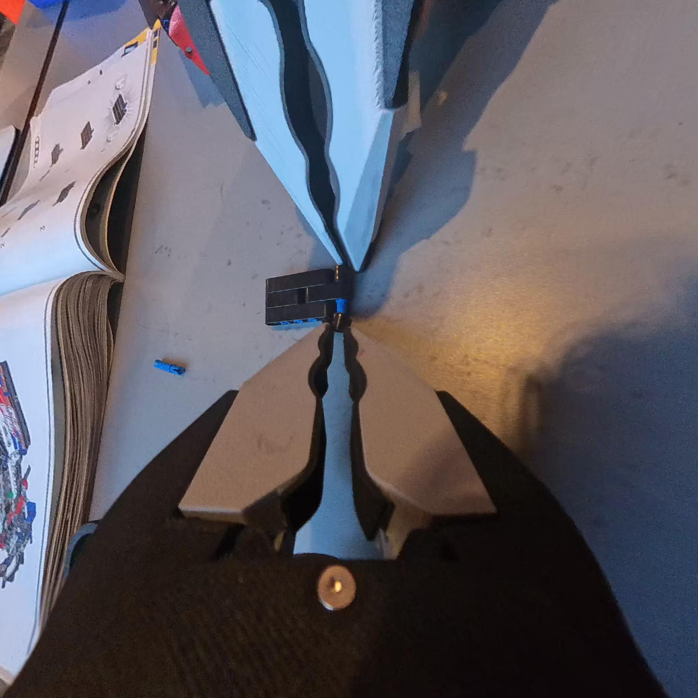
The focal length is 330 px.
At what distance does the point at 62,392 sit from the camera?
199 millimetres

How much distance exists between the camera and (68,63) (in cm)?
38.5

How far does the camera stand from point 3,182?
39.0cm

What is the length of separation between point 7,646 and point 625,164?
39.2 centimetres

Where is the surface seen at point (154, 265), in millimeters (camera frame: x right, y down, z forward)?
(-138, -59, 230)

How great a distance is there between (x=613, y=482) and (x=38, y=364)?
296 millimetres

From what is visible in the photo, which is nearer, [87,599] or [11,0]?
[87,599]

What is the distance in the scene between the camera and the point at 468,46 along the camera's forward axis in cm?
16.6

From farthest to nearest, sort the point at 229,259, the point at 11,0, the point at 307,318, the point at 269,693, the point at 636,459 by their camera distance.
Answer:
the point at 11,0 > the point at 229,259 > the point at 307,318 > the point at 636,459 > the point at 269,693

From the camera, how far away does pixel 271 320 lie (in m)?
0.169

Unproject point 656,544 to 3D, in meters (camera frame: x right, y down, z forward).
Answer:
(0.092, 0.059, 0.098)

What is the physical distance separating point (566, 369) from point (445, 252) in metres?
0.067

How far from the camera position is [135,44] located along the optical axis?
32.1 centimetres

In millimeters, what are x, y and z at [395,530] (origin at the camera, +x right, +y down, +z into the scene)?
(10, 40, 70)

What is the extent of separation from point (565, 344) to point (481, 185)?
0.254 ft

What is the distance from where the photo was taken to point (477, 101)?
0.514 feet

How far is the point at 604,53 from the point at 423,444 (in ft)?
0.576

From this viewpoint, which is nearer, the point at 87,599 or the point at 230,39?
the point at 87,599

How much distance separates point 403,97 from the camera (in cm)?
10.9

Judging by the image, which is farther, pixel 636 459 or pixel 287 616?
pixel 636 459

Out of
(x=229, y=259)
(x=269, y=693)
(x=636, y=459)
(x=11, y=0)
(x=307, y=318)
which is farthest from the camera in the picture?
(x=11, y=0)

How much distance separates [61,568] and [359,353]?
22.8 cm

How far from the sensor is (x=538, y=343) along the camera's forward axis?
0.123 metres
